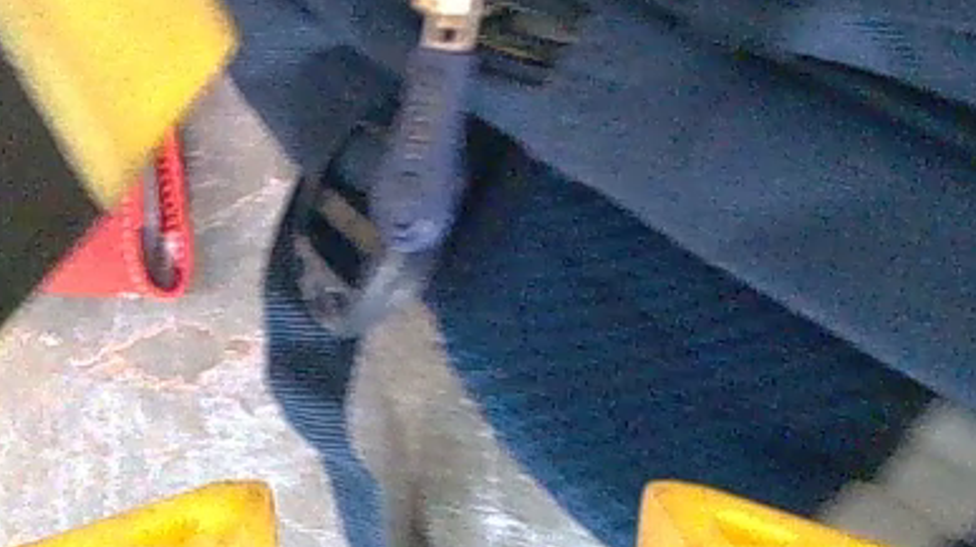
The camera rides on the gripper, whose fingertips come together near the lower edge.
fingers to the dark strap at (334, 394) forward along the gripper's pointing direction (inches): 3.1
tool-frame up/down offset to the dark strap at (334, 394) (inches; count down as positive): 1.9
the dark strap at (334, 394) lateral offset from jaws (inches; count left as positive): 0.9
